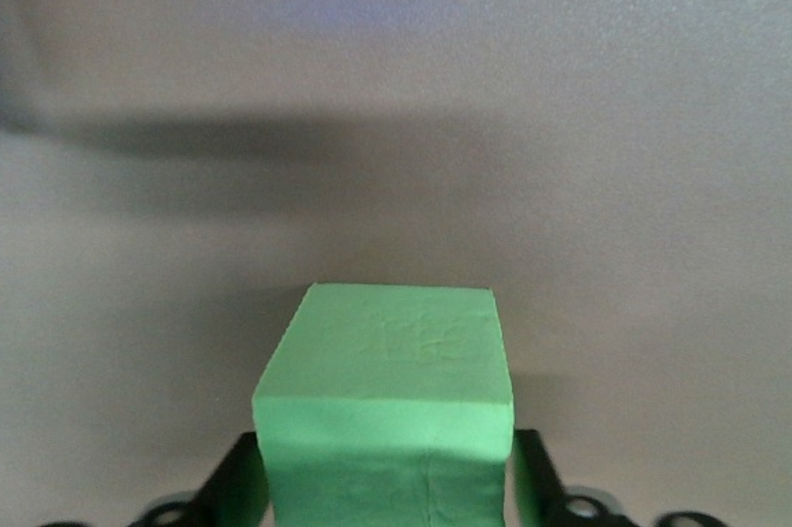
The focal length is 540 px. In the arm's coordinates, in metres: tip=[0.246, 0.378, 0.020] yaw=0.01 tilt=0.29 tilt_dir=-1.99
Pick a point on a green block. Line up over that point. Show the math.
Green block: pixel (381, 464)
Spot straight below the gripper: (391, 447)
Offset right in the image ≈ 0.004 m
Offset up in the image ≈ 0.023 m (as if seen from straight overhead; perspective puts the point's pixel below the landing spot)
Image right, in the arm's axes = (cos(yaw), sin(yaw)) = (cos(0.01), sin(0.01)) = (1.000, 0.010)
Image up, in the arm's axes = (-sin(yaw), cos(yaw)) = (-0.010, 1.000)
Move = offset right × image right + offset up × image up = 0.004 × (1.000, 0.010) + 0.023 × (-0.010, 1.000) = (0.004, 0.023) m
Target = tip + move = (0.246, 0.378) + (0.004, 0.023) = (0.250, 0.401) m
Length of the move = √(0.004² + 0.023²) = 0.023 m
Already lined up (within 0.02 m)? 0.023 ≥ 0.02, so no
